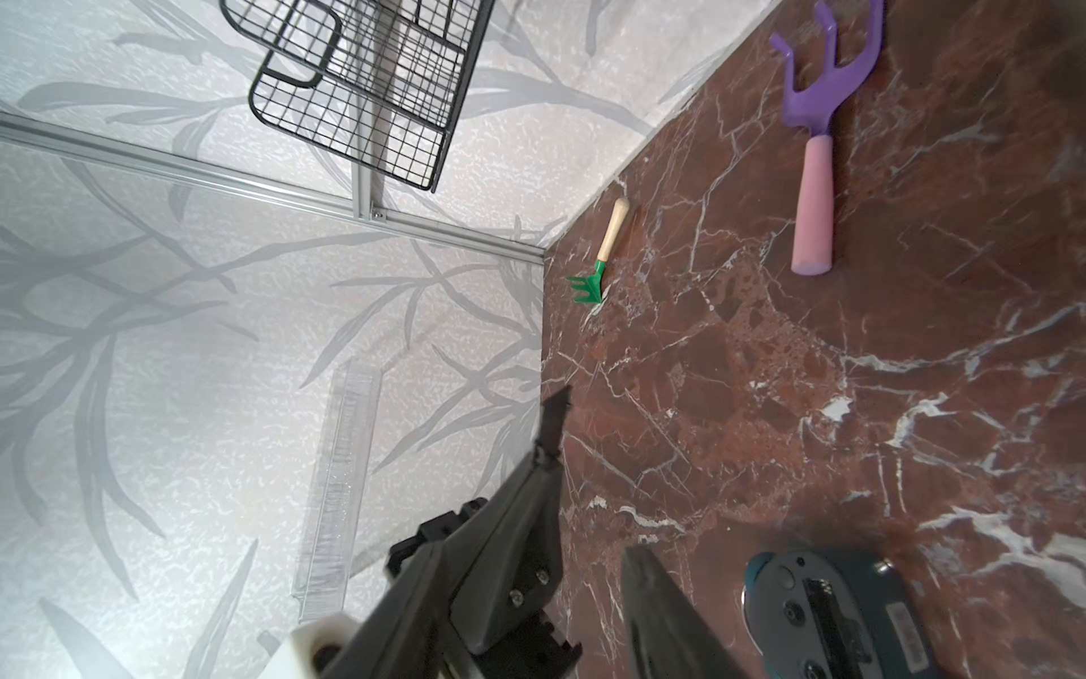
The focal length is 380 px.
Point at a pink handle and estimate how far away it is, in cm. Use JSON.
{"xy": [812, 248], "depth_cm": 29.3}
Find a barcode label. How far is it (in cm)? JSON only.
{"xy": [899, 611], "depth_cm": 22.5}
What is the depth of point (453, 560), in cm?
17.9
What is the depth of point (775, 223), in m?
0.35
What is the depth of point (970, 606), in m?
0.21
